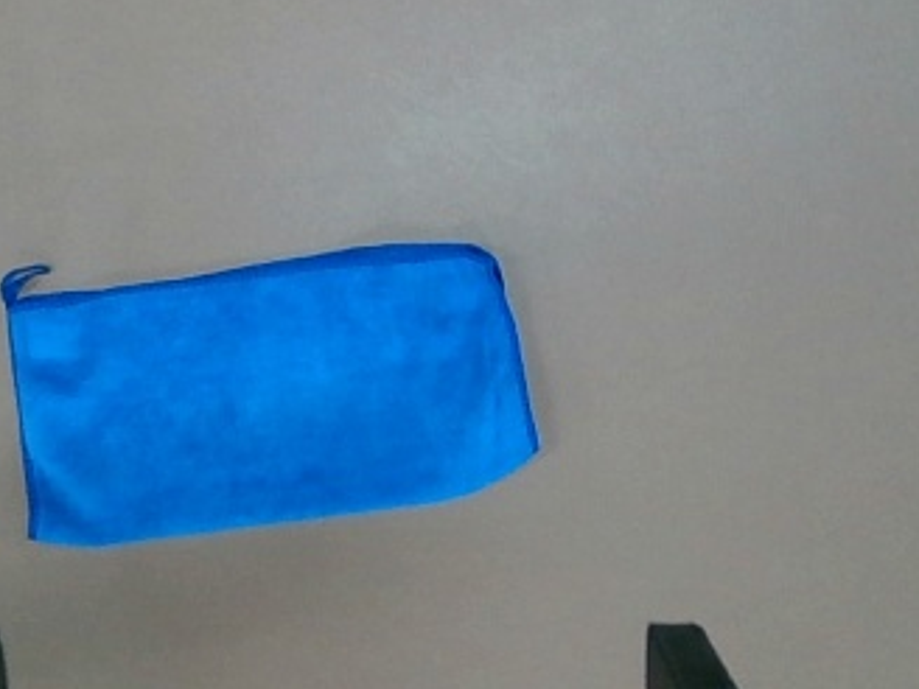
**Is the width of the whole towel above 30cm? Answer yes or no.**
No.

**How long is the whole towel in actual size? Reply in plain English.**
Physically, the whole towel is about 28.5cm in length.

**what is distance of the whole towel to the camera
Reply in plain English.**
Relative to the camera, the whole towel sits at a depth of 61.6cm.

